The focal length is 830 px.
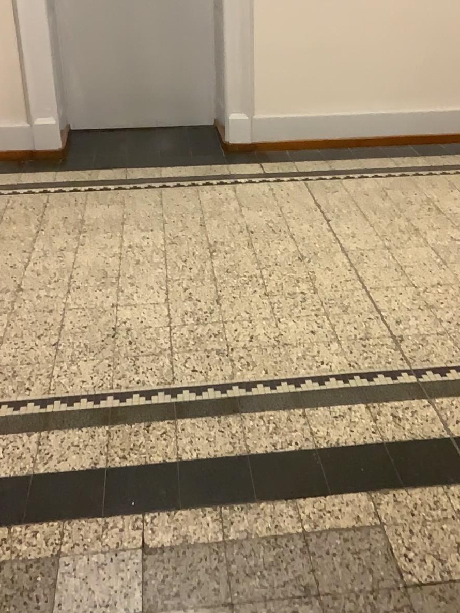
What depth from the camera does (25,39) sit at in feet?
15.5

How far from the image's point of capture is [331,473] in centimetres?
231

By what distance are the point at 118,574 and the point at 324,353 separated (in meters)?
1.17

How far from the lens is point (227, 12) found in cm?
474

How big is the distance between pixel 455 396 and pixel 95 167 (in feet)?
9.48

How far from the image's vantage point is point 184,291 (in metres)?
3.35

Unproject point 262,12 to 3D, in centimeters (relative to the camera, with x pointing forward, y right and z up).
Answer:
(478, 19, 174)

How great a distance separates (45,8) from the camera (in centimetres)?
472

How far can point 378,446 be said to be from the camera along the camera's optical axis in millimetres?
2417

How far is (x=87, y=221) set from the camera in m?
4.07

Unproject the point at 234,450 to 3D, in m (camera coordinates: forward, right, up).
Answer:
(2.42, 0.02, -0.41)

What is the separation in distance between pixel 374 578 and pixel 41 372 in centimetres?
136

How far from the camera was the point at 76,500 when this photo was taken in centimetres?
225

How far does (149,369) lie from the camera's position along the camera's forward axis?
2.84 metres

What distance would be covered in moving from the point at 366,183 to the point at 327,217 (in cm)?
62

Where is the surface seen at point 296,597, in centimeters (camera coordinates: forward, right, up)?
(193, 15, -66)
